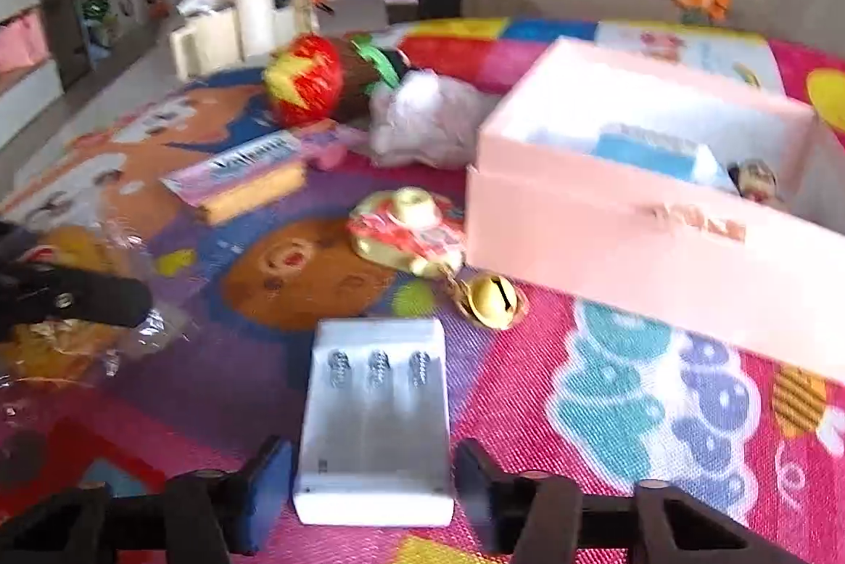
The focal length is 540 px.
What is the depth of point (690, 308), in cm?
20.0
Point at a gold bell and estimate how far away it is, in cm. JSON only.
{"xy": [490, 303], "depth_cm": 21.5}
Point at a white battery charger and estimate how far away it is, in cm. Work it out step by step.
Position in the image: (377, 419)
Edge pixels: (302, 423), (449, 423)
Size in the image = 449 - 302 = 147 px
Actual size ≈ 4.5 cm
Distance = focal length × actual size / size in the image = 540 × 4.5 / 147 = 16.5 cm
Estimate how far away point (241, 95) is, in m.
0.44
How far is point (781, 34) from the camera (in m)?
0.89
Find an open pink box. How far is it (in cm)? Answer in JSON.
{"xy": [674, 245], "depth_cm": 18.7}
